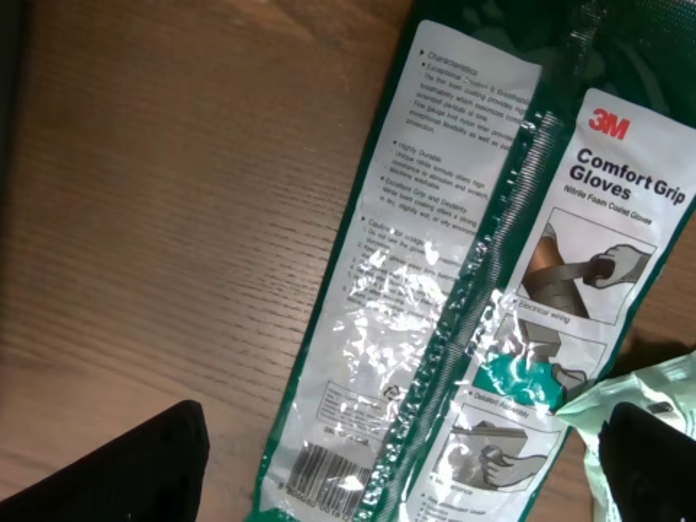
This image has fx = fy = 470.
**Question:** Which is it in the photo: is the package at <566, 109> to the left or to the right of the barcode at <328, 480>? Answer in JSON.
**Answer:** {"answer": "right"}

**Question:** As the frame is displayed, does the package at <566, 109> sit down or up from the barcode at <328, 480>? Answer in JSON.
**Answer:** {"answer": "up"}

